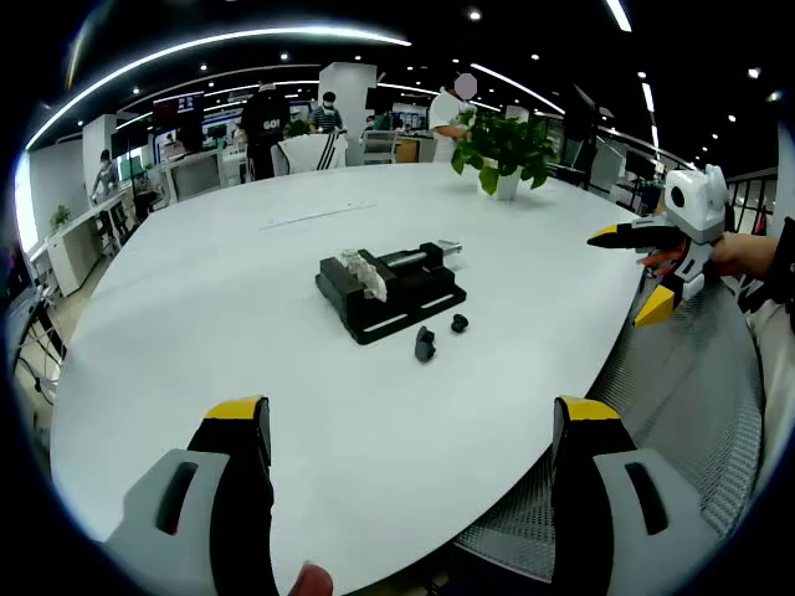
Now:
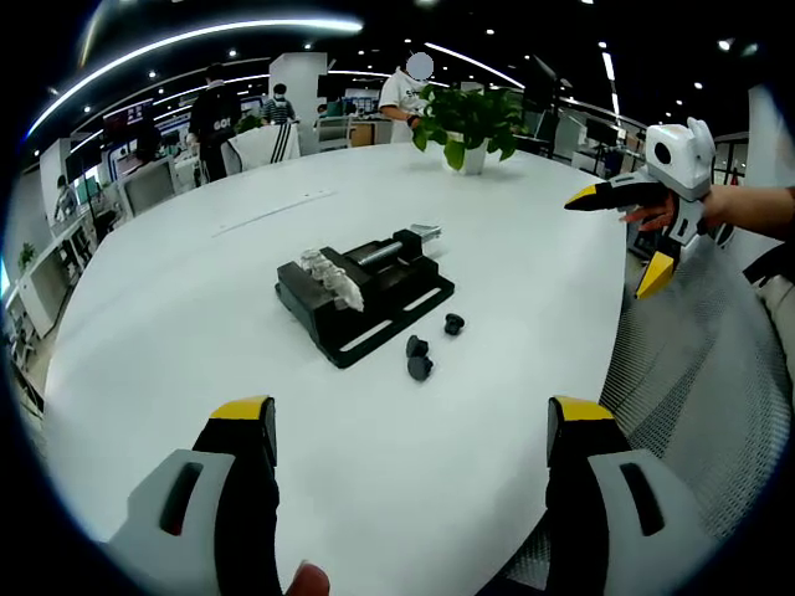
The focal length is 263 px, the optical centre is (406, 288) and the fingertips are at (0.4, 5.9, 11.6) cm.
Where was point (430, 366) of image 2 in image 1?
[433, 352]
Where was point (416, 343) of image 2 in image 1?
[425, 332]
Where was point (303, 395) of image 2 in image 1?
[326, 367]
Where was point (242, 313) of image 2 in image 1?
[283, 295]
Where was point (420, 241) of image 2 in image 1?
[442, 254]
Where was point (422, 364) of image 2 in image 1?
[427, 349]
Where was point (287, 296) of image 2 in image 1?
[325, 283]
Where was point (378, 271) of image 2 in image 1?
[403, 273]
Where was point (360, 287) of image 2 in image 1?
[386, 282]
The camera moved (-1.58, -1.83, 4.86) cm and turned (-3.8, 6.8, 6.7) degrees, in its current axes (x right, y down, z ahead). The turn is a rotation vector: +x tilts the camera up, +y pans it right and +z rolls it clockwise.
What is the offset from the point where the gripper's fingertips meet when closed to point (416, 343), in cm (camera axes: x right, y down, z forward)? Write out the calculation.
Same point in image 1: (425, 332)
Lens distortion: small
Corrected for the turn = (425, 332) rotated by (3.8, -6.8, -6.7) degrees = (398, 314)
Shift in y = 314 - 343 = -29 px
Pixels from centre = 314 - 288 = 26 px
Depth = (focal length · move down - pixels from centre · move ahead) / shift = (263 · (-1.83) - 26 · 4.86) / (-29) = (-481.29 - 126.36) / (-29) = -607.65 / (-29) = 21.0 cm
Right of the camera = (x - centre x) · depth / focal length = (416 - 406) · 21.0 / 263 = 0.8 cm
Down from the camera = (y - centre y) · depth / focal length = (343 - 288) · 21.0 / 263 = 4.4 cm
Offset = (right, down, depth) - fingertips = (0.8, 4.4, 21.0) - (0.4, 5.9, 11.6) = (0.4, -1.5, 9.4) cm
Between the fingers? no
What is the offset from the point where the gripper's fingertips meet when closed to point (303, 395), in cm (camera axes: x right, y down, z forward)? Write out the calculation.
Same point in image 1: (326, 367)
Lens distortion: too large to triangulate
Depth by eye ≈ 17.6 cm
Right of the camera ≈ -7.8 cm
Down from the camera ≈ 8.1 cm
Offset = (right, down, depth) - fingertips = (-7.8, 8.1, 17.6) - (0.4, 5.9, 11.6) = (-8.2, 2.2, 6.0) cm
Between the fingers? no
